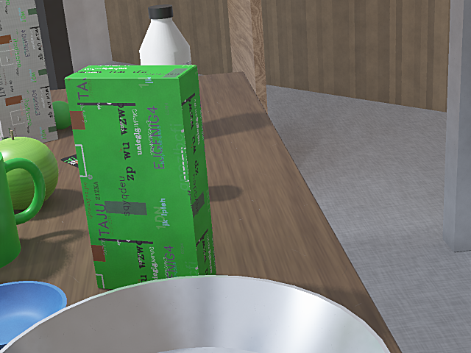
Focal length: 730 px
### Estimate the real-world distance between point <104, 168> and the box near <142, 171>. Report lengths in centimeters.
3.1 cm

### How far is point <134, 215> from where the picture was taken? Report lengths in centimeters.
56.2 cm

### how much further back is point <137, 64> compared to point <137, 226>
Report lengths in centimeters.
370.1 cm

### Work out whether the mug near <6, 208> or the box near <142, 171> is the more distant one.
The mug

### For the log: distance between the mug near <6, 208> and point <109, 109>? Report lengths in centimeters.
17.4 cm

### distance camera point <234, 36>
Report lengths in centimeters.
260.8 cm

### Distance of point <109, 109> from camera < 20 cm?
No

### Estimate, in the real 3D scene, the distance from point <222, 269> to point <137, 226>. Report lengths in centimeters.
9.0 cm

